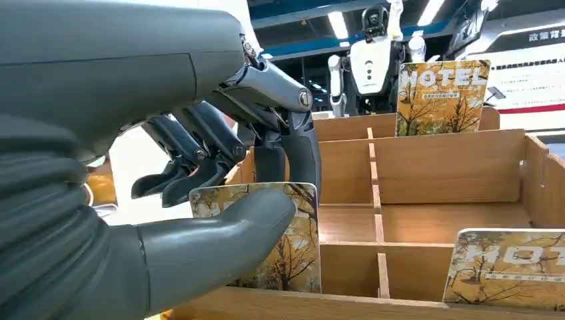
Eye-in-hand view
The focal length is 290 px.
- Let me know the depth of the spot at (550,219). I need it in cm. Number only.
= 16.4
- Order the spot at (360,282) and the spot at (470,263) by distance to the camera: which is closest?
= spot at (470,263)
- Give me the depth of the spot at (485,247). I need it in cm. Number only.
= 8.2
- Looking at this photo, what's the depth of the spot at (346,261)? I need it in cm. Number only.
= 13.4
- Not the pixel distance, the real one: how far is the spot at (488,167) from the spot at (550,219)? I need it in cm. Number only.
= 4.6
